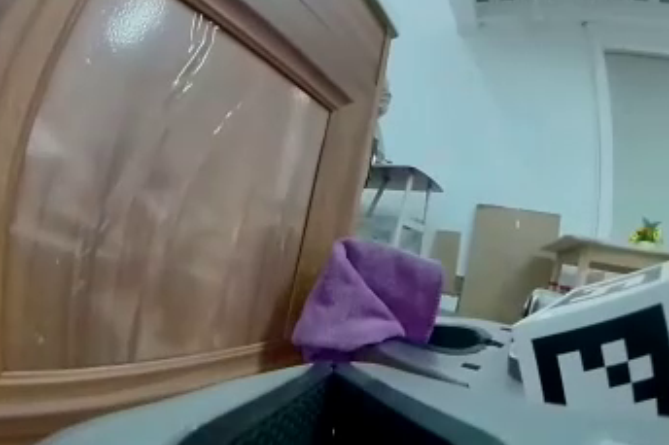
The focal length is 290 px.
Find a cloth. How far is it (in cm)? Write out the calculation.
Pixel: (374, 294)
Edge pixels: (311, 292), (431, 328)
Apparent size = sqrt((431 - 311)^2 + (328 - 292)^2) = 125 px
Physical size: about 8.5 cm
Depth = focal length * physical size / apparent size = 290 * 8.5 / 125 = 19.7 cm
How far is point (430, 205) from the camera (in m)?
2.275
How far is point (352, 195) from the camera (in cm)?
25.4
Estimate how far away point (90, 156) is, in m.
0.098
